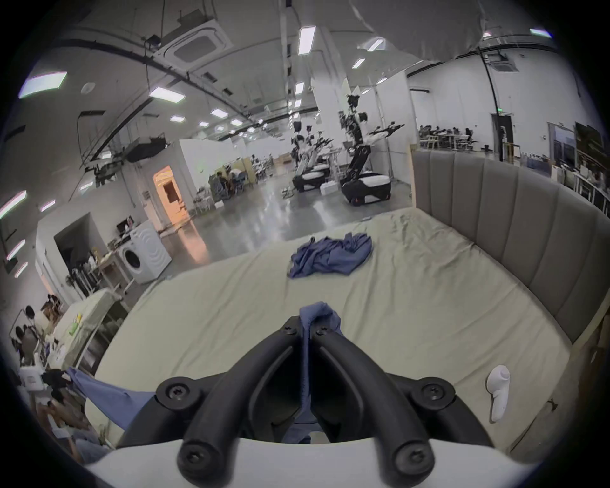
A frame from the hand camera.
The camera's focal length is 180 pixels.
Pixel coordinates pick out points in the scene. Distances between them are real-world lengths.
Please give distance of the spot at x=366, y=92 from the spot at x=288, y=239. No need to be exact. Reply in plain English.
The estimated distance from the spot at x=288, y=239 to the spot at x=366, y=92 is 3.2 metres.

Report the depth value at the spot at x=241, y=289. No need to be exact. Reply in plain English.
The depth of the spot at x=241, y=289 is 0.7 metres.

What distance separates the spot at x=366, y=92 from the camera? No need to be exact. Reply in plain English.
The depth of the spot at x=366, y=92 is 2.5 metres.

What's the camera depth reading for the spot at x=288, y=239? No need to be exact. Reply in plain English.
The range from the camera to the spot at x=288, y=239 is 2.2 metres.

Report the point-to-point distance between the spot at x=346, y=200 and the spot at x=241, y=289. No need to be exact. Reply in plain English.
Measured in 3D, the distance from the spot at x=346, y=200 to the spot at x=241, y=289 is 2.3 metres.

